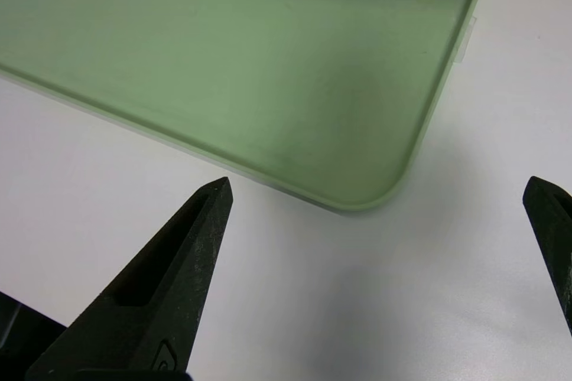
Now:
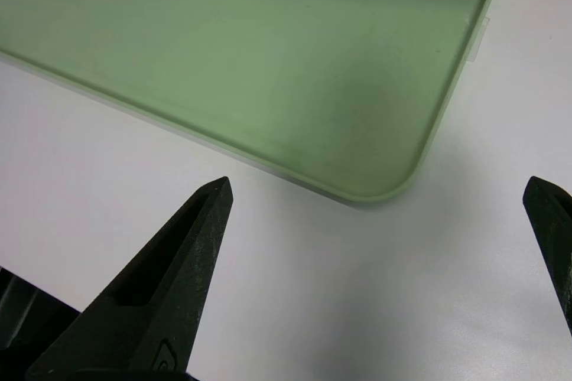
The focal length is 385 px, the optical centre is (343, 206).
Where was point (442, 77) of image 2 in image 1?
[430, 79]
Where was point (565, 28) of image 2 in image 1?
[554, 26]
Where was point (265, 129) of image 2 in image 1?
[249, 135]
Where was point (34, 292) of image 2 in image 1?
[17, 306]
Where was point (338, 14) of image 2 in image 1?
[321, 14]
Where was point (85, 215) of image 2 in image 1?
[66, 228]
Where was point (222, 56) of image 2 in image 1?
[202, 59]
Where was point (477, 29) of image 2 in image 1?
[464, 28]
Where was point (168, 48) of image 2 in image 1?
[145, 51]
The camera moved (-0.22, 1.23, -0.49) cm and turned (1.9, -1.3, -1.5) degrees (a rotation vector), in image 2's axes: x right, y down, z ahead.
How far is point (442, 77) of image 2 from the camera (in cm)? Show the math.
Same point in image 1: (430, 79)
Lens distortion: small
Corrected for the turn = (430, 79) rotated by (-1.9, 1.3, 1.5) degrees = (441, 95)
Shift in y = 95 - 77 = 18 px
Pixels from centre = 95 - 206 = -111 px
Depth = (focal length * move down - pixels from centre * move ahead) / shift = (385 * 1.23 - (-111) * (-0.49)) / 18 = (473.55 - 54.39) / 18 = 419.16 / 18 = 23.3 cm
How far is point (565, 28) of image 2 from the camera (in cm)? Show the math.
Same point in image 1: (554, 26)
Lens distortion: small
Corrected for the turn = (554, 26) rotated by (-1.9, 1.3, 1.5) degrees = (567, 45)
Shift in y = 45 - 28 = 17 px
Pixels from centre = 45 - 206 = -161 px
Depth = (focal length * move down - pixels from centre * move ahead) / shift = (385 * 1.23 - (-161) * (-0.49)) / 17 = (473.55 - 78.89) / 17 = 394.66 / 17 = 23.2 cm
